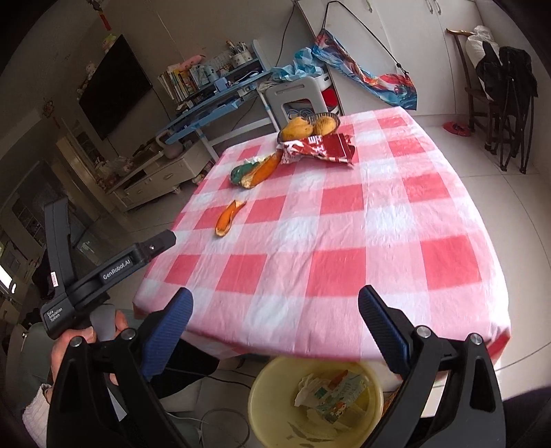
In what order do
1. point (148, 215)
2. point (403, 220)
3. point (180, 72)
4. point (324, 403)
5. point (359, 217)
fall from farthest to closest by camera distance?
point (148, 215)
point (180, 72)
point (324, 403)
point (359, 217)
point (403, 220)

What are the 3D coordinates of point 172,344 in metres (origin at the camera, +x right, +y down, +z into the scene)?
(-0.046, 0.050, 0.077)

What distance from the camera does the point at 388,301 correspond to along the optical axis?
0.148m

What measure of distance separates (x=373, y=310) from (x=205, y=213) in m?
0.344

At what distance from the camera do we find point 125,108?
1.447 meters

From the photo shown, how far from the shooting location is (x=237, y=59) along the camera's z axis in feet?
3.323

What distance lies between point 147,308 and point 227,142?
5.407 ft

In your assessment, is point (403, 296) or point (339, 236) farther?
point (339, 236)

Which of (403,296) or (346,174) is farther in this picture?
(346,174)

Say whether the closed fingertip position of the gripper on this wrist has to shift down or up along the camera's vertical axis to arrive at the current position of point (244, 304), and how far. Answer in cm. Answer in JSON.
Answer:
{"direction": "down", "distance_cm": 3.9}

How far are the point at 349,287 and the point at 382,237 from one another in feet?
0.207

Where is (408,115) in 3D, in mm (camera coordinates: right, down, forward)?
(282, -245, 331)

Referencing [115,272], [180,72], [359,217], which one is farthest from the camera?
[180,72]

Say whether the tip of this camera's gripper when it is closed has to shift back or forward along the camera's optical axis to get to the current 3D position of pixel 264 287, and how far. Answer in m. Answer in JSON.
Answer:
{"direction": "forward", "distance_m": 0.085}

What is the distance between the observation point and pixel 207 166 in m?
1.671

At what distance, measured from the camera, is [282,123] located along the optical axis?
1.239m

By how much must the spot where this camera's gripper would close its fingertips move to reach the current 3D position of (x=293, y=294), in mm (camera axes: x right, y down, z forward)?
(16, 23, 66)

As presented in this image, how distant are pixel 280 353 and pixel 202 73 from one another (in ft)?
5.462

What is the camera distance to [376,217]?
213 millimetres

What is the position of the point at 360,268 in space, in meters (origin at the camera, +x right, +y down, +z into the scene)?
(0.078, 0.034, 0.182)

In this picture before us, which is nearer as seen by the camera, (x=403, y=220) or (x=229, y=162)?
(x=403, y=220)

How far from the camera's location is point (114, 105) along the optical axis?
4.660ft

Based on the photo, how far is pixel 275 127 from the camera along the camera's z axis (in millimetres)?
1276

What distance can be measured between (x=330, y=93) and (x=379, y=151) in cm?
100.2

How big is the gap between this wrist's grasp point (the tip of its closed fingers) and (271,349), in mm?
77

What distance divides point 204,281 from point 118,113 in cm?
236.5

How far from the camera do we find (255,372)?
532mm
